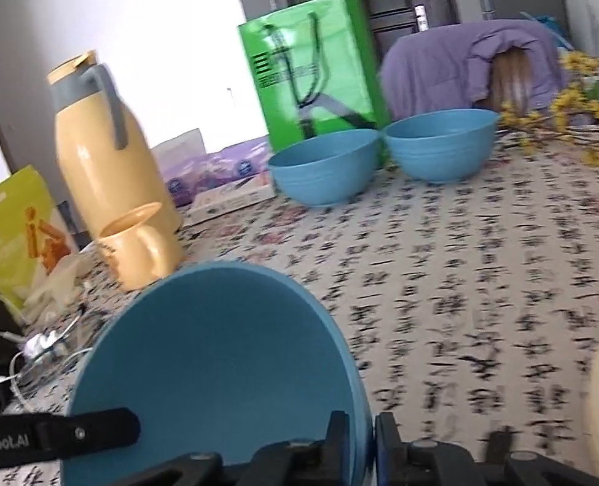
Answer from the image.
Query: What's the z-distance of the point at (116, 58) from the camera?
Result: Approximately 297.6 cm.
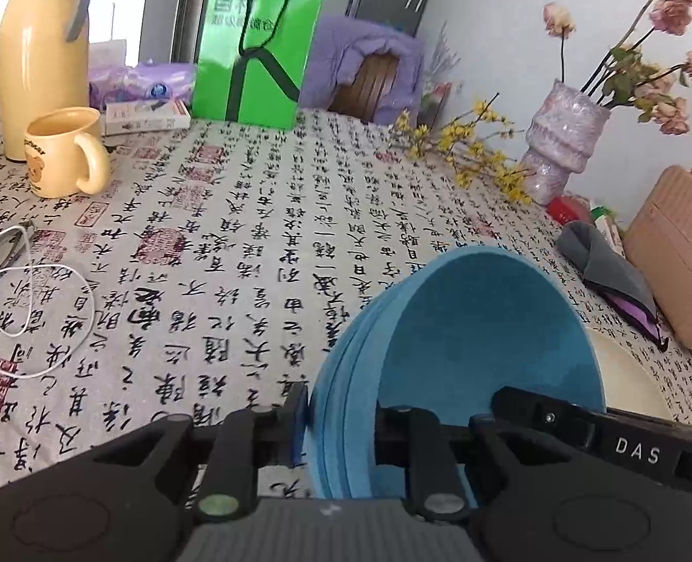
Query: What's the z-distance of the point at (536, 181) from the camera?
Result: Approximately 64.7 cm.
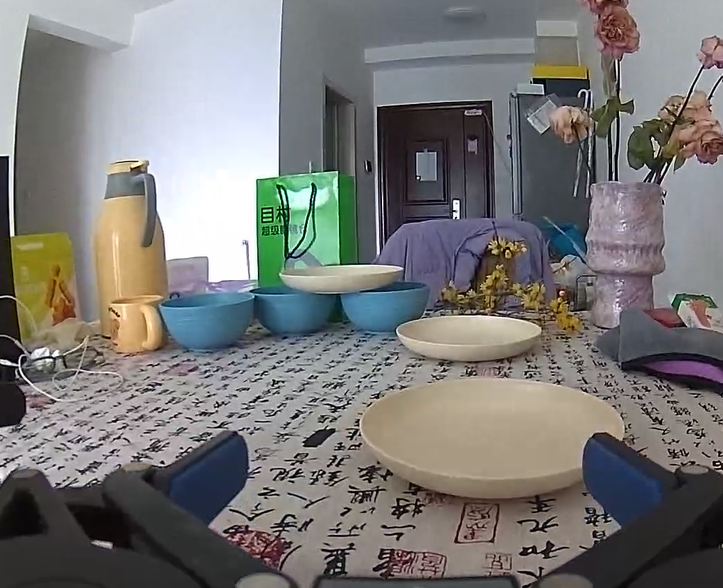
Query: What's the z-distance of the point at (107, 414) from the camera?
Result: Approximately 46.7 cm.
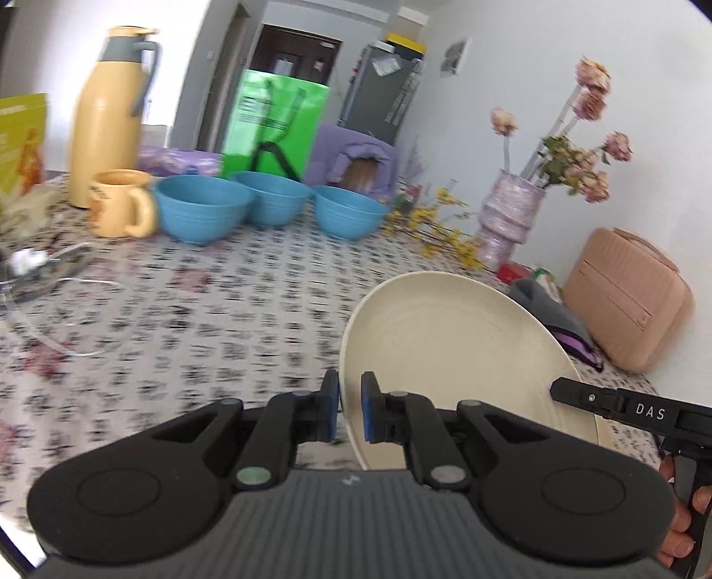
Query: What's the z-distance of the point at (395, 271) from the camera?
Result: Approximately 55.2 cm.
